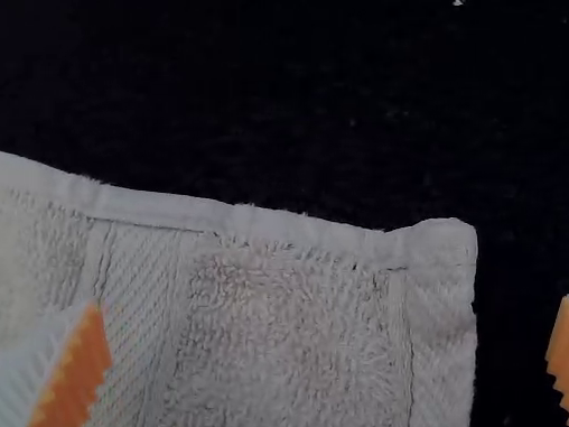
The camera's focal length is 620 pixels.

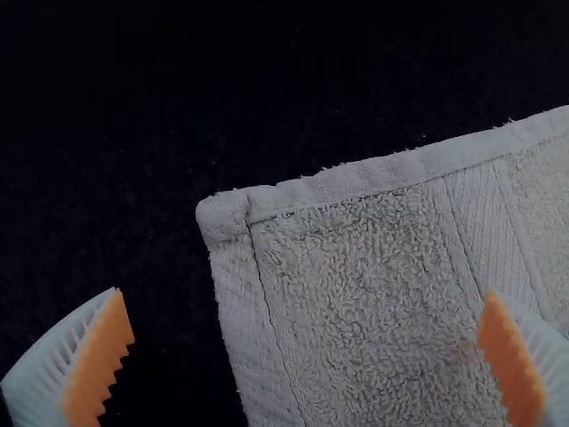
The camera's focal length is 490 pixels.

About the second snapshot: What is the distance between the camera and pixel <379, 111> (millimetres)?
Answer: 144 mm
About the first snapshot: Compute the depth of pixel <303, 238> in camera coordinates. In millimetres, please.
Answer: 129 mm
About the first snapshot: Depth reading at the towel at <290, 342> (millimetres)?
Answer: 121 mm
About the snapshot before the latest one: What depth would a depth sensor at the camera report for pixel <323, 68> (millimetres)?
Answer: 150 mm
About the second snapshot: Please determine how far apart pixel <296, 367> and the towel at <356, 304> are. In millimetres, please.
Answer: 22 mm
